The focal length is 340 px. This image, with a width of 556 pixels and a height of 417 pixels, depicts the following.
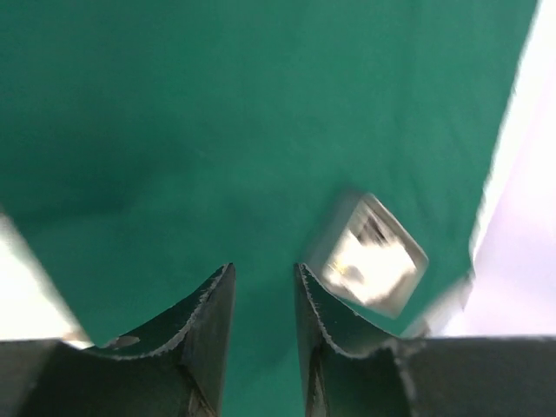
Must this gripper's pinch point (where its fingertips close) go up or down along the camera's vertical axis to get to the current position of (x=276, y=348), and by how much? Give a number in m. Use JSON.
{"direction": "down", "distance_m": 0.106}

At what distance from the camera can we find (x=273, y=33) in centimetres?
18.8

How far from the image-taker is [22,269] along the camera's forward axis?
152 millimetres

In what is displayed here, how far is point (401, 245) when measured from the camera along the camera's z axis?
1.371ft

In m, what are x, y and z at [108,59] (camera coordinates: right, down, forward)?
(-0.074, -0.064, 0.141)

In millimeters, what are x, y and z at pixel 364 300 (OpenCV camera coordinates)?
(97, 107, 406)

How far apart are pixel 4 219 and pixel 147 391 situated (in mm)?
134

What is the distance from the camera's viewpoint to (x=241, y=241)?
9.25 inches

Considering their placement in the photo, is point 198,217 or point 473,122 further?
point 473,122

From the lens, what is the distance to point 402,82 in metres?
0.29

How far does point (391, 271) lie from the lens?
42.7 centimetres

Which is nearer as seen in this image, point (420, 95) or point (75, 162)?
point (75, 162)

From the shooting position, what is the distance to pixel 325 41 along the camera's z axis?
21.5cm

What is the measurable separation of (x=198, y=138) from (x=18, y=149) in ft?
0.26

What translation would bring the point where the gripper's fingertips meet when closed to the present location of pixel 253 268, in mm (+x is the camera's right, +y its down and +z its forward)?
(-15, 19, 106)

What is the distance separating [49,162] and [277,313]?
21.3 cm

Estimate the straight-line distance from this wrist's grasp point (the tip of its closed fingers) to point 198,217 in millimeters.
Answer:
73

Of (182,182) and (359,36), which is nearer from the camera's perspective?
(182,182)

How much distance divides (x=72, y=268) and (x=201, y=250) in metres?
0.07

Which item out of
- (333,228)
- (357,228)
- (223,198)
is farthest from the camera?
(357,228)

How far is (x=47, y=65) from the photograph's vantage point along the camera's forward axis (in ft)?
0.42

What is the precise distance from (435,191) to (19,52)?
42.0cm

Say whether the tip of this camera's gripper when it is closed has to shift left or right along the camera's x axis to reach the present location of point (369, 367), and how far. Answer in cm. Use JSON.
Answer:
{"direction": "right", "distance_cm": 1.9}

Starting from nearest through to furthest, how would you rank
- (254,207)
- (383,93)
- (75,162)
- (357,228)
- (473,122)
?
1. (75,162)
2. (254,207)
3. (383,93)
4. (357,228)
5. (473,122)

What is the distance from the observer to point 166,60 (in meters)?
0.16

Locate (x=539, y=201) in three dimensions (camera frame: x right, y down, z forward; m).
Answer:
(0.487, -0.018, 0.636)

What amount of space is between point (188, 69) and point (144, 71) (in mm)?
22
